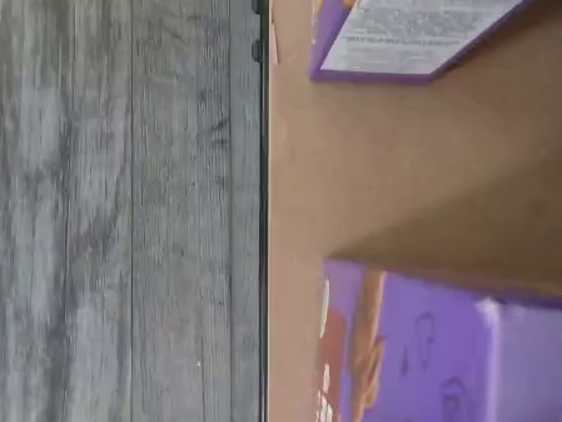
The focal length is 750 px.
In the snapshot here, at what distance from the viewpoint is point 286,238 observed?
0.300m

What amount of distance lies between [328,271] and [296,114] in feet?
0.215

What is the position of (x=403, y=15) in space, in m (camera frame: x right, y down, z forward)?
(0.034, -0.053, 0.206)

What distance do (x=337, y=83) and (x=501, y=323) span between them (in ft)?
0.680

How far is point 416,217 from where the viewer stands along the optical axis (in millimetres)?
300

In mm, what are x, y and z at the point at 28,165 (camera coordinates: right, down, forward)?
(-120, -21, 360)

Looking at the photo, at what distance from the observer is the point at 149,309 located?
0.363m

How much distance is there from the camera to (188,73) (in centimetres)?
36.7

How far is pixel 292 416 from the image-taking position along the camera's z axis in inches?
11.74

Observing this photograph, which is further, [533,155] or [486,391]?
[533,155]

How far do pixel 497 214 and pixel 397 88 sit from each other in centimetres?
6.4

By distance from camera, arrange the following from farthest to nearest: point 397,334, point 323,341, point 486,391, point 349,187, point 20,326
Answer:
point 20,326
point 349,187
point 323,341
point 397,334
point 486,391

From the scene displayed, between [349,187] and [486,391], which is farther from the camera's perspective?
[349,187]

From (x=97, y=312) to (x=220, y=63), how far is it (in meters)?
0.134

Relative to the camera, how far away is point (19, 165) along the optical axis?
1.181ft

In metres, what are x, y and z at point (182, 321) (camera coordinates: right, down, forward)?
(-0.048, 0.053, 0.364)

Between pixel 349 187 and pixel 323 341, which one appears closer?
pixel 323 341

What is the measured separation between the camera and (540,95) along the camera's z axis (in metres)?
0.302

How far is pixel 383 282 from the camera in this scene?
0.176 m

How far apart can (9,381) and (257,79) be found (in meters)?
0.185

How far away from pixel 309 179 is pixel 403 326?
0.151 m

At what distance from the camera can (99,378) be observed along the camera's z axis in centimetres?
36.0

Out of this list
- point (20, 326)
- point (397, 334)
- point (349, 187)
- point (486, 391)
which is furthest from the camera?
point (20, 326)
